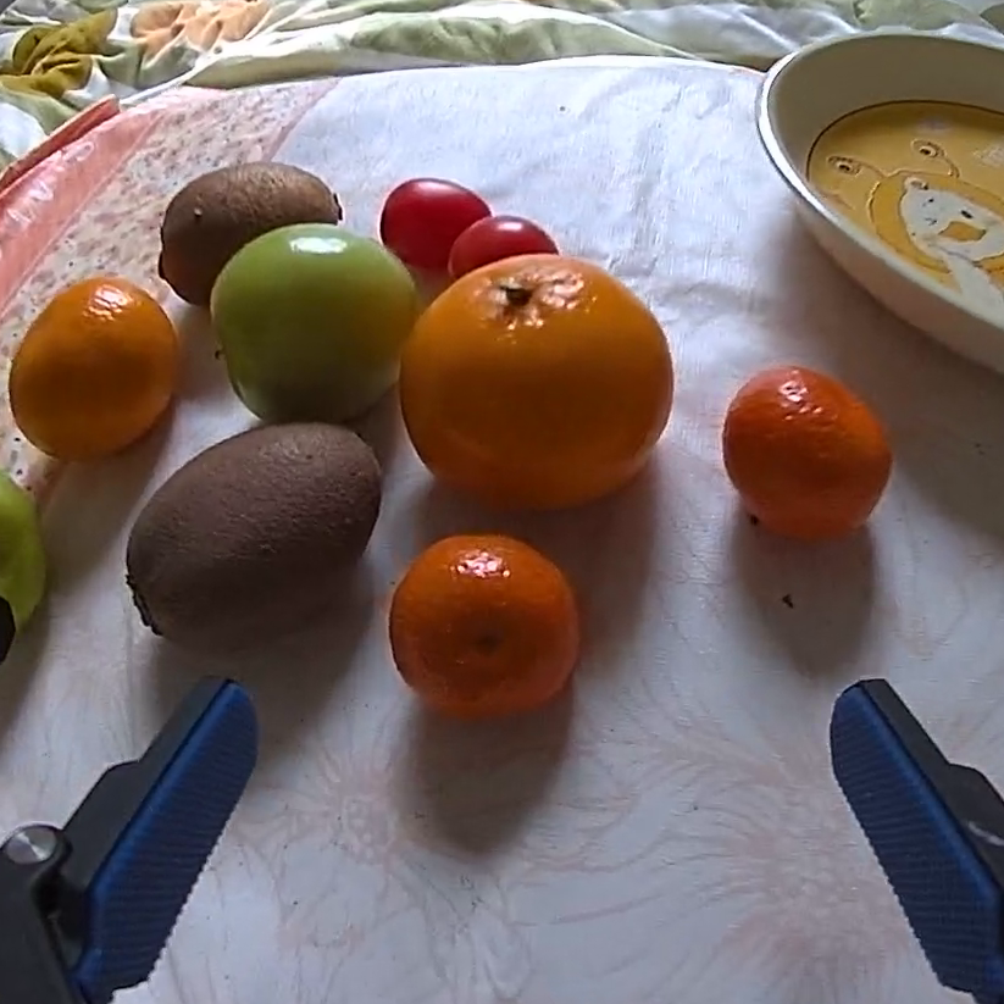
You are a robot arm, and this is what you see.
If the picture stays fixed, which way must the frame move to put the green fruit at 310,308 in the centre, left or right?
Left

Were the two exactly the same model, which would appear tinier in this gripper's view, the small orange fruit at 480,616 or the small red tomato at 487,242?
The small red tomato

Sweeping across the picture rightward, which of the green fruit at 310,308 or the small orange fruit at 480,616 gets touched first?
The green fruit

